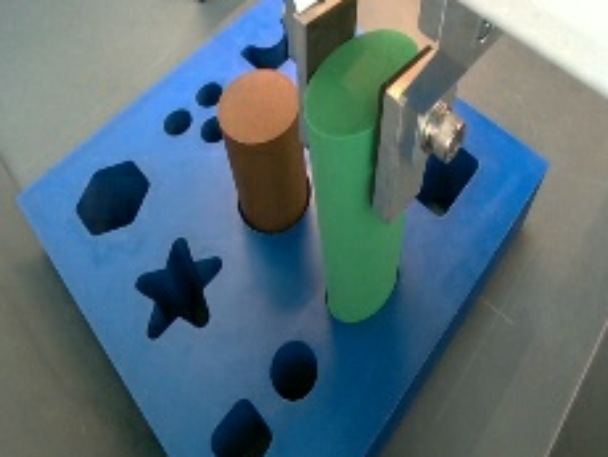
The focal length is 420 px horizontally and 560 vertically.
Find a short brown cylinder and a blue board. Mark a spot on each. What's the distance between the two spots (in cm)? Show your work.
Short brown cylinder: pixel (260, 109), depth ≈ 20.1 cm
Blue board: pixel (268, 408), depth ≈ 19.1 cm
Offset across the image ≈ 10.6 cm
Depth offset = 20.1 - 19.1 = 1.0 cm
Total distance = √(offset across the image² + depth offset²) = √(10.6² + 1.0²) = 10.6 cm
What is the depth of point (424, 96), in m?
0.109
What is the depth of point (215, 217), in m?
0.238
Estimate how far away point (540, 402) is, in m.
0.235
